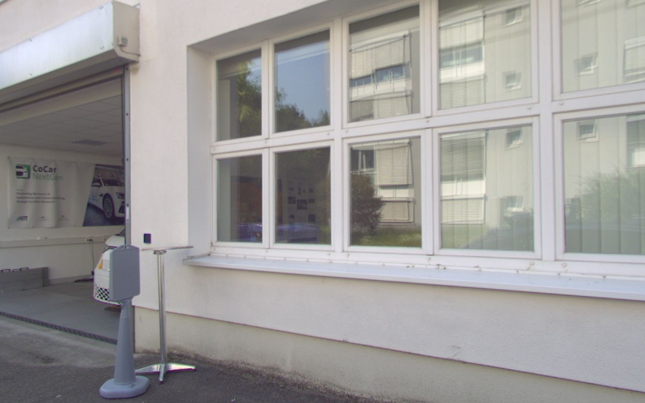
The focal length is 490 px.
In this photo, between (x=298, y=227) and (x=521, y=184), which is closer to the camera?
(x=521, y=184)

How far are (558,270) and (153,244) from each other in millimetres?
3746

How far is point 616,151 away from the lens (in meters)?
3.39

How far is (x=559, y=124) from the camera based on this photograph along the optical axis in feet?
10.8

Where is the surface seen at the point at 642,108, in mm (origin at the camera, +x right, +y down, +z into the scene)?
(1924, -544, 3075)

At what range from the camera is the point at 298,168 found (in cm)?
781

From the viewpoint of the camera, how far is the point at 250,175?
22.3ft

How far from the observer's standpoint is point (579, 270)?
126 inches

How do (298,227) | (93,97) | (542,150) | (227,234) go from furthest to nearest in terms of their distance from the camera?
(298,227), (93,97), (227,234), (542,150)

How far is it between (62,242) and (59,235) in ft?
0.60

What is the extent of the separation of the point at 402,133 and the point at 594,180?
135 cm

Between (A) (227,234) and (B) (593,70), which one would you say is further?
(A) (227,234)

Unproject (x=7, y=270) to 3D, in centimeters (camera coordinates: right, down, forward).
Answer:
(-663, 141, 981)

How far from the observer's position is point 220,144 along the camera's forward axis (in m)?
4.99

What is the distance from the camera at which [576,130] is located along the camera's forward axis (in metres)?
3.41

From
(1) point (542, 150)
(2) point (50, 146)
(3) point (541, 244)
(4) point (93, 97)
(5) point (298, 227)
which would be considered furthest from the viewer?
(2) point (50, 146)

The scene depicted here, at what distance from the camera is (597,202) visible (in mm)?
3440

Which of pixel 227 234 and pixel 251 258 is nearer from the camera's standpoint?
pixel 251 258

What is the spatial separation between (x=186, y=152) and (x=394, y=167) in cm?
538

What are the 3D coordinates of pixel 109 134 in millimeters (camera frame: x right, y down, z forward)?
(-3970, -1209, 8806)

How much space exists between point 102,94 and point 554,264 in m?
5.61

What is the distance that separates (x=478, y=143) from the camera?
3849 mm

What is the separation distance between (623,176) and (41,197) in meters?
10.8
